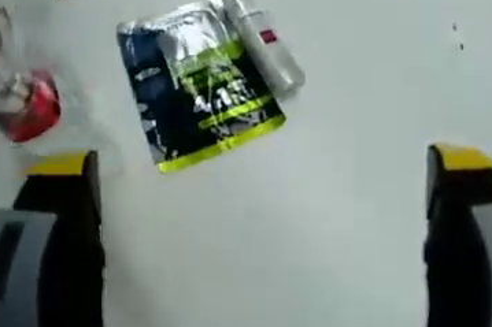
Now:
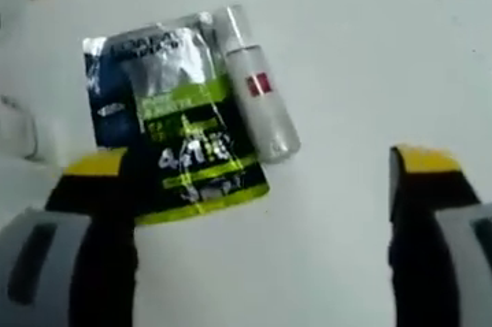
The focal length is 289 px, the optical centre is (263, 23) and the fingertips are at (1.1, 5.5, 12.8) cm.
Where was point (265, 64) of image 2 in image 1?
[268, 24]
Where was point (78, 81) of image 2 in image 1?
[114, 55]
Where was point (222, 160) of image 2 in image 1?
[245, 101]
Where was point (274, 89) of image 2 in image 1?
[278, 39]
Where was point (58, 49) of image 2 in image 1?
[91, 33]
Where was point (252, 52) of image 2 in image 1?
[257, 17]
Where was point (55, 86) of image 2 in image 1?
[92, 62]
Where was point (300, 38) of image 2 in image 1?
[290, 10]
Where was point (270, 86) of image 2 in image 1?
[275, 37]
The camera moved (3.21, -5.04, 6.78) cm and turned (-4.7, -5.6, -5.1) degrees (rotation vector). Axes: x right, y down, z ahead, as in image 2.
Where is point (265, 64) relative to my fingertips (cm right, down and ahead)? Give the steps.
Match in image 1: (268, 24)
Lens distortion: small
With the camera's turn undone = (268, 24) rotated by (4.7, 5.6, 5.1) degrees = (297, 2)
Shift in y = 2 - 64 = -62 px
Pixels from centre = 2 - 23 = -21 px
Depth = (focal length * move down - pixels from centre * move ahead) / shift = (289 * (-5.04) - (-21) * 6.78) / (-62) = (-1456.56 - (-142.38)) / (-62) = -1314.18 / (-62) = 21.2 cm
Right of the camera = (x - centre x) * depth / focal length = (265 - 263) * 21.2 / 289 = 0.1 cm
Down from the camera = (y - centre y) * depth / focal length = (64 - 23) * 21.2 / 289 = 3.0 cm
Offset = (right, down, depth) - fingertips = (0.1, 3.0, 21.2) - (1.1, 5.5, 12.8) = (-1.0, -2.5, 8.4) cm
If I closed now, would that point be between the fingertips? no
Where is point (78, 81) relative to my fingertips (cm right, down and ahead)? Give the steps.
Match in image 1: (114, 55)
Lens distortion: too large to triangulate
Depth ≈ 20.4 cm
Right of the camera ≈ -15.6 cm
Down from the camera ≈ 4.9 cm
Offset = (right, down, depth) - fingertips = (-15.6, 4.9, 20.4) - (1.1, 5.5, 12.8) = (-16.7, -0.6, 7.6) cm
If I closed now, would that point be between the fingertips? no
